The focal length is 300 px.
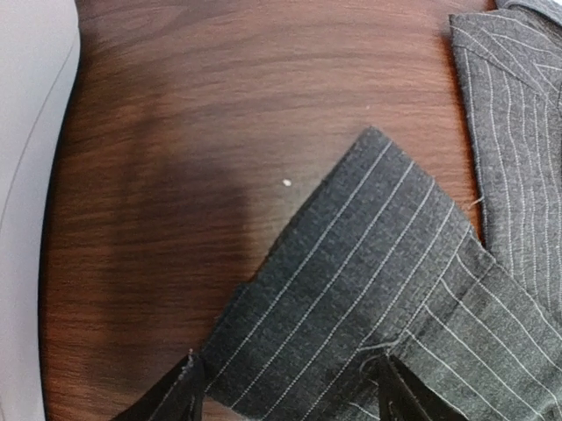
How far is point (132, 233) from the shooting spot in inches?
3.83

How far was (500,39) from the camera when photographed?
103 mm

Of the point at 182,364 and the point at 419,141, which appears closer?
the point at 182,364

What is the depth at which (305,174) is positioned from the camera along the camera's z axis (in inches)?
4.04

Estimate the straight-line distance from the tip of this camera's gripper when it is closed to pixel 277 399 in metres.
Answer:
0.014

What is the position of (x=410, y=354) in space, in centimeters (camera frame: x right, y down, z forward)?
(4.6, 5.1, 9.7)

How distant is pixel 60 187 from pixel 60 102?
0.035 meters

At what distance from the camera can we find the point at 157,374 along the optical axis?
94 mm

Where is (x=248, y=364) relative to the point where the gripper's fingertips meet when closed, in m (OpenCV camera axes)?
(-0.015, -0.002, 0.002)

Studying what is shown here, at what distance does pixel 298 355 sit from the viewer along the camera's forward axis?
0.314 feet

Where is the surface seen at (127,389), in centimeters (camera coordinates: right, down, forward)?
(-6.4, 6.8, 9.3)

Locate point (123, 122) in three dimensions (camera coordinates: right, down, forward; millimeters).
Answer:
(-65, -38, 99)

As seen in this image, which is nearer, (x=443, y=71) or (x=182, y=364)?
(x=182, y=364)

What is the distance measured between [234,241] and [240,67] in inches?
2.64

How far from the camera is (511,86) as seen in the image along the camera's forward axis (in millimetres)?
102

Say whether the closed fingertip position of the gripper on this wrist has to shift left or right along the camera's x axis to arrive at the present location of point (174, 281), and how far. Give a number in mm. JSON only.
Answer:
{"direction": "left", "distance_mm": 41}

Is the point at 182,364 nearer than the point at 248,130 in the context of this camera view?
Yes

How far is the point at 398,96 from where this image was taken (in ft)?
0.351

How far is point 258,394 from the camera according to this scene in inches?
3.71

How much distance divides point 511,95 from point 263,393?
0.542 feet

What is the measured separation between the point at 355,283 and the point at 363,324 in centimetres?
1.5

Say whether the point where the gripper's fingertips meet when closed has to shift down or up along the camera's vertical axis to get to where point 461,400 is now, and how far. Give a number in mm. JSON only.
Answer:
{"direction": "down", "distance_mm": 23}

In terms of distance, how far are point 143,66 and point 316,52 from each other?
0.235 feet

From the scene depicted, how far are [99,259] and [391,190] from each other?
11.2 cm

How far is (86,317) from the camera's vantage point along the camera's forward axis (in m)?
0.094
